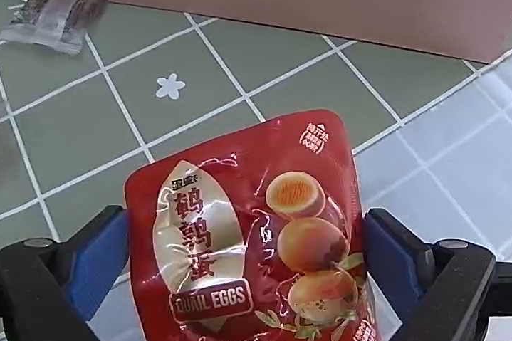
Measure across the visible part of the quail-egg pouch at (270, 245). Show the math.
Physical span ≈ 5.9 cm
Endpoints: (128, 265), (362, 233)
Span in the image = √((362 - 128)² + (265 - 233)²) = 236 px
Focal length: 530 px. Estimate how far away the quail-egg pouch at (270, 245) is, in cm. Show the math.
Depth = focal length × physical span / span in the image = 530 × 5.9 / 236 = 13.2 cm
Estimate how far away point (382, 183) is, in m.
0.205
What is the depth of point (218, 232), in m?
0.126
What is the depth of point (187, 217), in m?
0.129
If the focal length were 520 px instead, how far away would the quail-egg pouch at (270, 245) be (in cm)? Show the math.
Depth = focal length × physical span / span in the image = 520 × 5.9 / 236 = 13.0 cm
